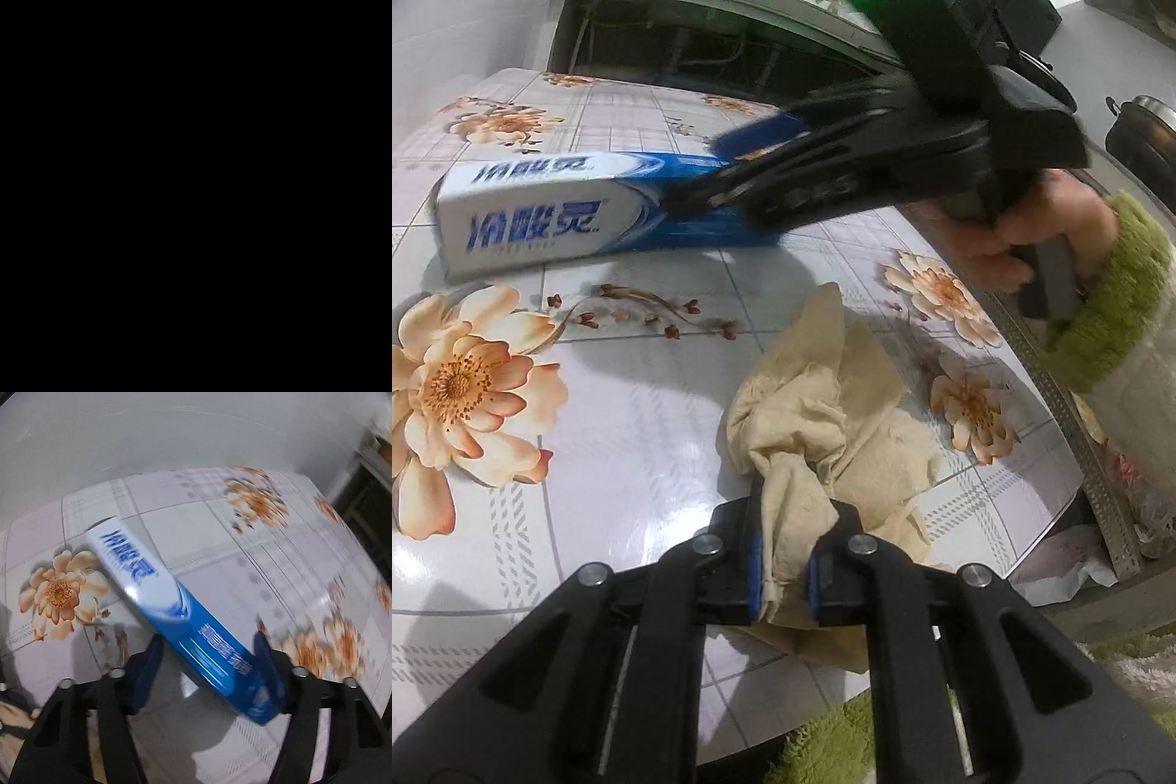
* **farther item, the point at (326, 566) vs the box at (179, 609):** point at (326, 566)
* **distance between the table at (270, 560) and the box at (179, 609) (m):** 0.156
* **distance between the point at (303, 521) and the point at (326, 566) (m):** 0.105
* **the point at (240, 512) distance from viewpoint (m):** 0.257
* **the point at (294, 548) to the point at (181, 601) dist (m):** 0.213
